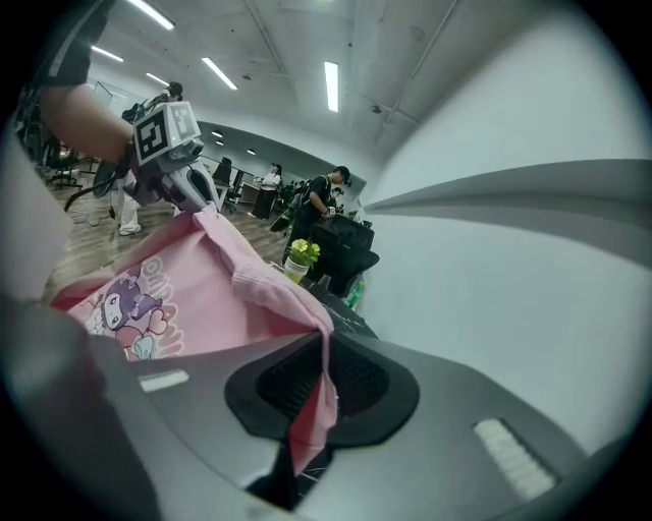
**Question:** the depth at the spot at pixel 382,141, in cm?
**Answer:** about 303.3 centimetres

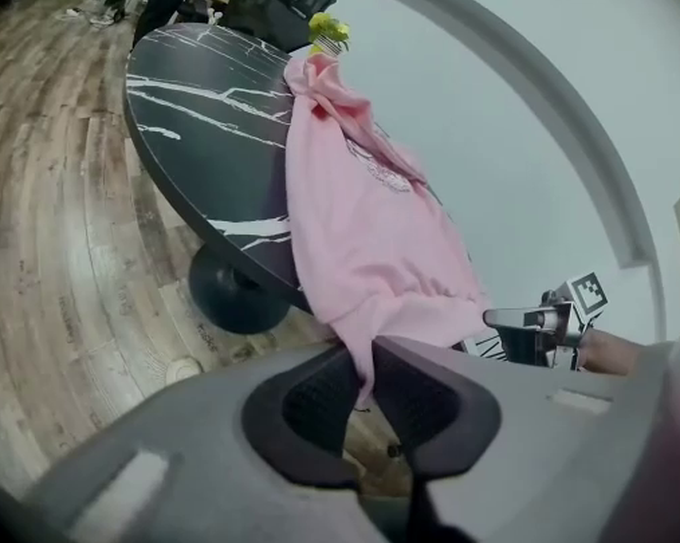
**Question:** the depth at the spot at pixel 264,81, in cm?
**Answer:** about 19.7 centimetres

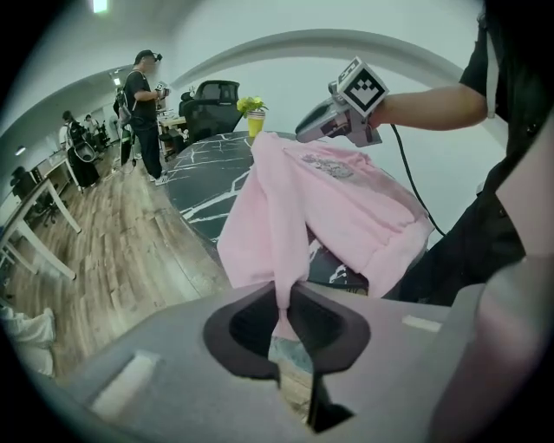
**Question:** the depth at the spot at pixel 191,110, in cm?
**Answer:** about 61.1 centimetres

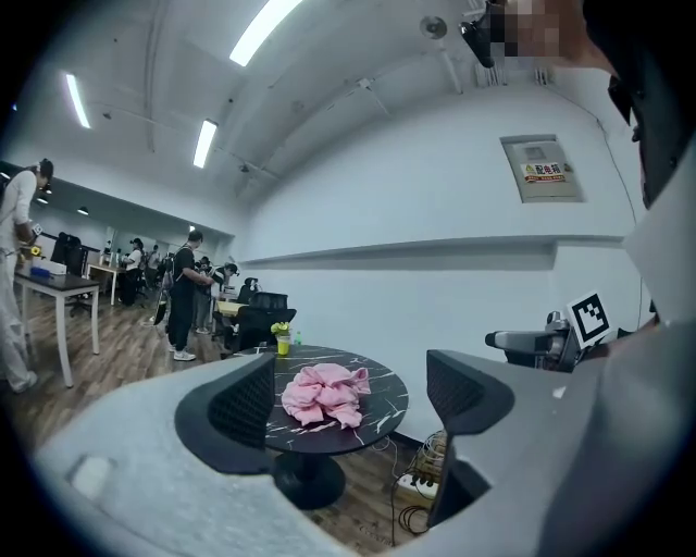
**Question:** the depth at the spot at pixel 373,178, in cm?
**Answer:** about 134.7 centimetres

